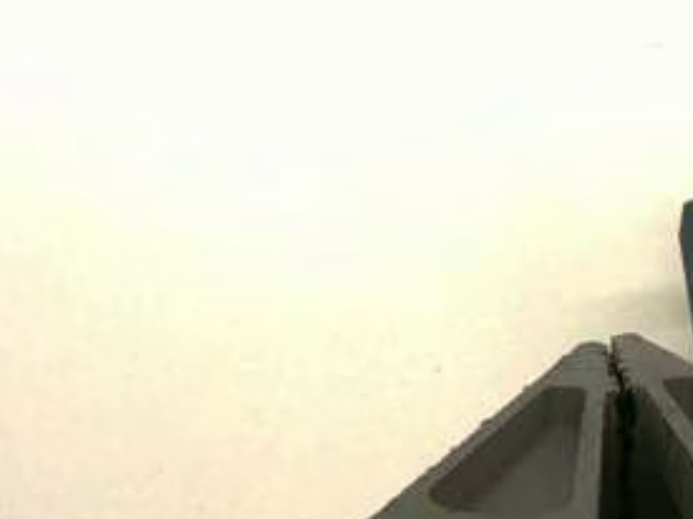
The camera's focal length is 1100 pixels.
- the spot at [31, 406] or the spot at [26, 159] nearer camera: The spot at [31, 406].
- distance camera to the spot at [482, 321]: 462 millimetres.
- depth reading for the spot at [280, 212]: 507 millimetres.
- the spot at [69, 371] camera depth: 480 millimetres.
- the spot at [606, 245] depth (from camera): 471 millimetres.
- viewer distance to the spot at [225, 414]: 458 millimetres.
